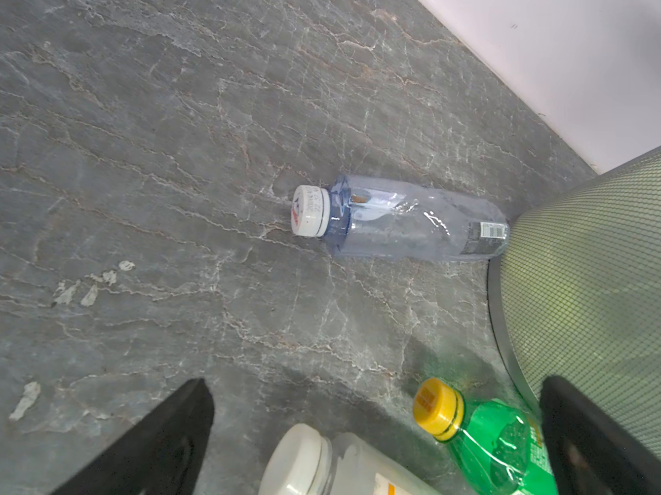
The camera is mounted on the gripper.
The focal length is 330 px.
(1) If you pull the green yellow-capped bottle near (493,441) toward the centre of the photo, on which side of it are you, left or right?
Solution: left
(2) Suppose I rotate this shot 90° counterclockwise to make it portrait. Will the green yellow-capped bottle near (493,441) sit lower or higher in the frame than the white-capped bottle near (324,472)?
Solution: higher
